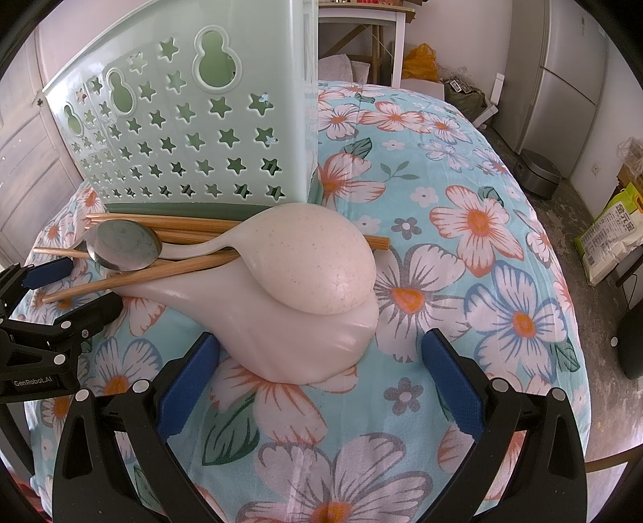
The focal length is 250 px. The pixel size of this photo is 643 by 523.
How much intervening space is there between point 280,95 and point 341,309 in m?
0.093

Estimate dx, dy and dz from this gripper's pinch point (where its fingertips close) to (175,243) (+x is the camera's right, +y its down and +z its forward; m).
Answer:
(-0.092, -0.051, 0.009)

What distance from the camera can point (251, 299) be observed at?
0.102 meters

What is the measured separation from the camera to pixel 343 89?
0.260 metres

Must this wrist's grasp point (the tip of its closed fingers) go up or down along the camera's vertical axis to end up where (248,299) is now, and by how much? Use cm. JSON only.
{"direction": "up", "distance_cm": 2.2}

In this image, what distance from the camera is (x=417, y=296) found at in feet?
0.374

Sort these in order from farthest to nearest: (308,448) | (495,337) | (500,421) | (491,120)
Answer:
(491,120), (495,337), (308,448), (500,421)

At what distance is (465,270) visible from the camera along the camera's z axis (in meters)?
0.119

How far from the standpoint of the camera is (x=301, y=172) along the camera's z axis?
12.0cm

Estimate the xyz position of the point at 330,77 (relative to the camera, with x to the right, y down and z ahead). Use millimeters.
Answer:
(72, -1071, 1111)

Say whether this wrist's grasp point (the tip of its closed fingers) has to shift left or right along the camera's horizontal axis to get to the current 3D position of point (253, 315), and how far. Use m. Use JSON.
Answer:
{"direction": "left", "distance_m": 0.028}

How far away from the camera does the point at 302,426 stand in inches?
3.25

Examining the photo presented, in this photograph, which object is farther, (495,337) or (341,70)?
(341,70)

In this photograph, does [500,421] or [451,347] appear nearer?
[500,421]

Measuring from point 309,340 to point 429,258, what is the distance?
78 mm

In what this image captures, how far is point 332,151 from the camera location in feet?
0.619

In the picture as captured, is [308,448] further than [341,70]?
No

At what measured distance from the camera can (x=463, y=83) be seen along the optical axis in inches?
47.90

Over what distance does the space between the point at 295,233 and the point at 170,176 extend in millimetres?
93

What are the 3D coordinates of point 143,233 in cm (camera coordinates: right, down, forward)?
(-11.5, -2.1, 13.1)

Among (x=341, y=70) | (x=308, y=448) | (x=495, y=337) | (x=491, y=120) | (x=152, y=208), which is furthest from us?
(x=491, y=120)

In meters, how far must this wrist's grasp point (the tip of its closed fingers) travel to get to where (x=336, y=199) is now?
0.086

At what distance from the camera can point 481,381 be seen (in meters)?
0.065

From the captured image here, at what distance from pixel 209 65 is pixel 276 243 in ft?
0.277

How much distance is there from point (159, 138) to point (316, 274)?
4.39 inches

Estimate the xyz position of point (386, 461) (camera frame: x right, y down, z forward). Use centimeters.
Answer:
(2.7, 7.7, 7.2)

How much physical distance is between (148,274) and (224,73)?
0.110m
